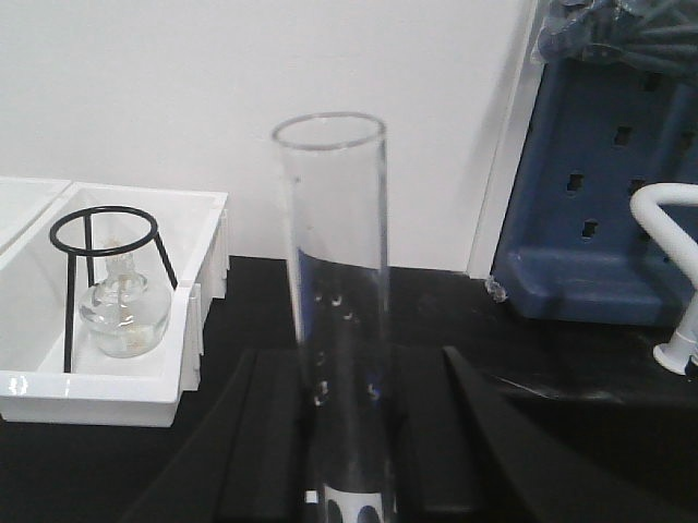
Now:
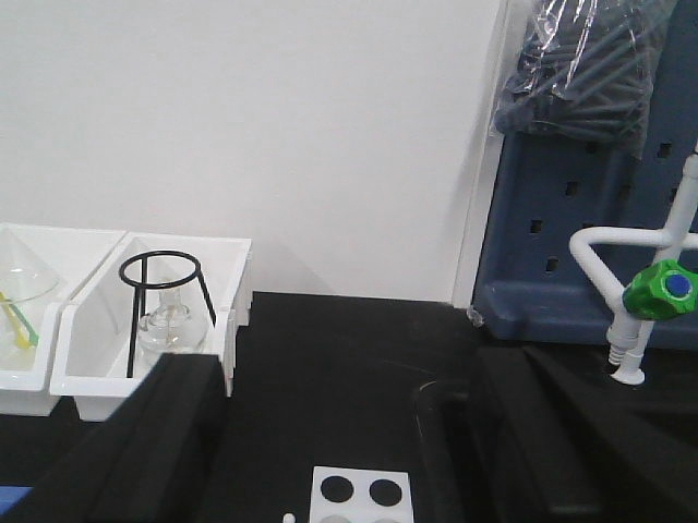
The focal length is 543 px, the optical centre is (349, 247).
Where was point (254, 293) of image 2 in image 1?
[232, 259]
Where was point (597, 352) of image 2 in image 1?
[641, 334]
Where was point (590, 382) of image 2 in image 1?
[635, 372]
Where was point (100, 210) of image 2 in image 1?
[43, 155]
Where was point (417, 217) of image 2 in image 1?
[430, 169]
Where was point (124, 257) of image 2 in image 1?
[62, 214]
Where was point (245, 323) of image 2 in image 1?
[221, 295]
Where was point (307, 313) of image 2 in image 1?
hidden
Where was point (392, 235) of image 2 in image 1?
[399, 191]
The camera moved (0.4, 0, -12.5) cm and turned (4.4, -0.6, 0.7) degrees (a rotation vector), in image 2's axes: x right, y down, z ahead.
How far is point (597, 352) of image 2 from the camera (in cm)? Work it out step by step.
Same point in image 1: (641, 334)
Lens distortion: small
Without the rotation = (641, 334) rotated by (-4.4, 0.6, -0.7) degrees = (654, 374)
Shift in x = 654 − 597 = 57 px
Pixels from centre = 654 − 349 = 305 px
Depth = (focal length × move right − pixels from centre × move ahead) / shift = (543 × 0.4 − 305 × (-12.5)) / 57 = (217.2 − (-3812.5)) / 57 = 4029.7 / 57 = 70.7 cm
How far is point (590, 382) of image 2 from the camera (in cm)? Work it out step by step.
Same point in image 1: (635, 372)
Lens distortion: small
Without the rotation = (635, 372) rotated by (-4.4, 0.6, -0.7) degrees = (650, 414)
Shift in x = 650 − 590 = 60 px
Pixels from centre = 650 − 349 = 301 px
Depth = (focal length × move right − pixels from centre × move ahead) / shift = (543 × 0.4 − 301 × (-12.5)) / 60 = (217.2 − (-3762.5)) / 60 = 3979.7 / 60 = 66.3 cm
